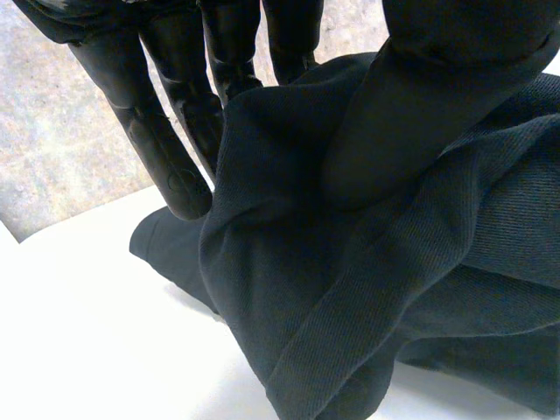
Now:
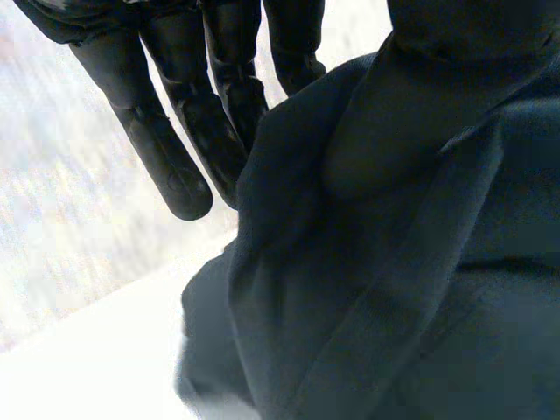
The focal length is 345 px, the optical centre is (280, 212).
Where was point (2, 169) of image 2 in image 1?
[65, 56]
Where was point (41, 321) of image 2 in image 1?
[95, 194]
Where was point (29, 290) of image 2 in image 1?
[86, 166]
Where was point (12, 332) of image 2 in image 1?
[73, 199]
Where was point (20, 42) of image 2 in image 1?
out of view
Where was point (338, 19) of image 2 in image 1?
out of view
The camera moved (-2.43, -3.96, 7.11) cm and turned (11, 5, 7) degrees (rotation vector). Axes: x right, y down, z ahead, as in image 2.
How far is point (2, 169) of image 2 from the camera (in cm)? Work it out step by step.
In image 1: (65, 56)
Lens distortion: small
Without the rotation = (65, 56) rotated by (-11, -5, -7) degrees = (22, 152)
Shift in x = 22 - 2 = 20 px
Pixels from centre = 22 - 280 = -258 px
Depth = (focal length × move right - pixels from centre × move ahead) / shift = (345 × (-2.43) - (-258) × 7.11) / 20 = (-838.35 - (-1834.38)) / 20 = 996.03 / 20 = 49.8 cm
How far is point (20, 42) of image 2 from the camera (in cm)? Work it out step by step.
In image 1: out of view, so can't triangulate
Depth by eye ≈ 47.7 cm
